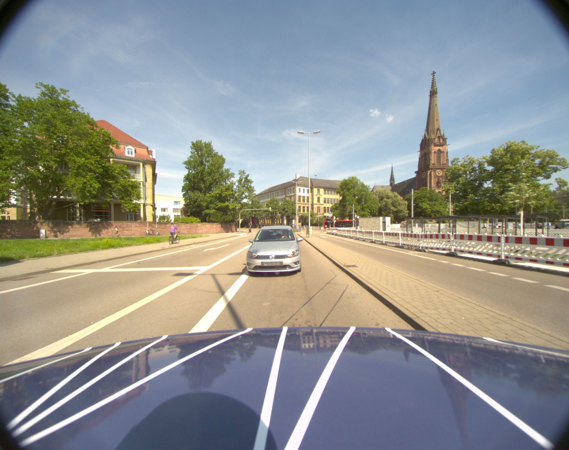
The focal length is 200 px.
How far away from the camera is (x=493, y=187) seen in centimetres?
4531

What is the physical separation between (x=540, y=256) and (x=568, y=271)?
9079 millimetres

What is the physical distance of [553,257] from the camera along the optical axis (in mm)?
11700

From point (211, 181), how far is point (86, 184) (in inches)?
907

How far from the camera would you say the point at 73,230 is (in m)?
27.0

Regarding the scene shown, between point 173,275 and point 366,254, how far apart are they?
9286mm

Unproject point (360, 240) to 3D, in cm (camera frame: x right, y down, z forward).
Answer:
(824, 147, 2196)

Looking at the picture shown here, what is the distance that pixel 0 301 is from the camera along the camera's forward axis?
5.01 meters

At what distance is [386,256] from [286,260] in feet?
22.5

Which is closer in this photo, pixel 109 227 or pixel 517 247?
pixel 517 247

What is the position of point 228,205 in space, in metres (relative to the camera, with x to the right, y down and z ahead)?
(-12.31, -4.58, 43.12)

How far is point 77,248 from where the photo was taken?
42.9ft

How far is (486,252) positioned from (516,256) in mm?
1931

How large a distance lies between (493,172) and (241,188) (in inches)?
2368

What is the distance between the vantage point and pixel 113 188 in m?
32.9

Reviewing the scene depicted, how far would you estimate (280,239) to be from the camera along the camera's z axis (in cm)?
918

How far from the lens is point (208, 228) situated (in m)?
40.4

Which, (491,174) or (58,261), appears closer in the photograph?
(58,261)

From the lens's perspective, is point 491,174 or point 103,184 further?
point 491,174

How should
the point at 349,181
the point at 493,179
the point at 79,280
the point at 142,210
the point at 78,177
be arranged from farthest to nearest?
the point at 349,181 > the point at 493,179 > the point at 142,210 > the point at 78,177 > the point at 79,280

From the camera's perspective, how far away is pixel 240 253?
1290cm

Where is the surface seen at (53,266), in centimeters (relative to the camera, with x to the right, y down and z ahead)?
(-1028, 172, 883)

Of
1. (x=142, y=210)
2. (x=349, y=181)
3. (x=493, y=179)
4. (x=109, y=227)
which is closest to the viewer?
(x=109, y=227)
